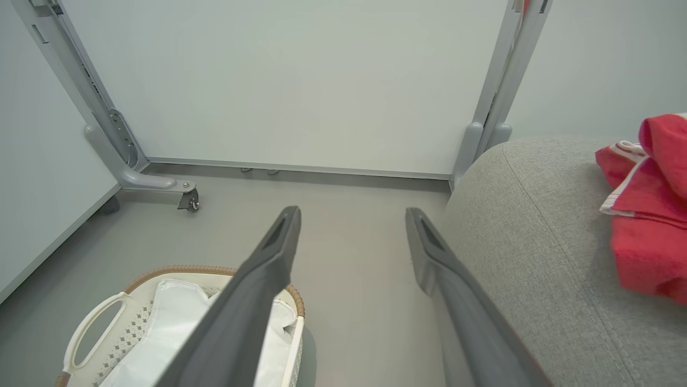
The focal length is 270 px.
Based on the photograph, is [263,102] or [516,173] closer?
[516,173]

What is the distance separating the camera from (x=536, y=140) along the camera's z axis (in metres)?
0.375

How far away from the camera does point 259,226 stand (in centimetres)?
70.7

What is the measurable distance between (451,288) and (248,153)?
780 millimetres

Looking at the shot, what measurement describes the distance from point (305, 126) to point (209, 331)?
672 mm

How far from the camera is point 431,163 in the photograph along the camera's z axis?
72.8 centimetres

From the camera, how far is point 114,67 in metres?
0.643

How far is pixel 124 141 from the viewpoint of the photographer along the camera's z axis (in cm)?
76.9

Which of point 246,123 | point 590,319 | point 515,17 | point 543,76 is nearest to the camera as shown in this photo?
point 590,319

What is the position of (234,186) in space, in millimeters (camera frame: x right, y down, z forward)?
(-345, -16, 835)

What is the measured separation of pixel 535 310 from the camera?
9.21 inches

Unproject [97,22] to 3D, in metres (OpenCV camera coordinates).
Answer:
(-0.566, -0.390, 0.575)

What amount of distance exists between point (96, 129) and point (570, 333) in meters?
0.930

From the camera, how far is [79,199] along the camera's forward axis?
0.612m

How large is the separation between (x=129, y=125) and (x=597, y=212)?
102.8 cm

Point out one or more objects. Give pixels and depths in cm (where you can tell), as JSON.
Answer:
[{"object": "clothing", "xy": [647, 214]}, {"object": "seat", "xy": [536, 242], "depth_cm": 26.4}]

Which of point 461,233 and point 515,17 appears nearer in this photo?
point 461,233

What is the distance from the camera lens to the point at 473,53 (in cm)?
54.8
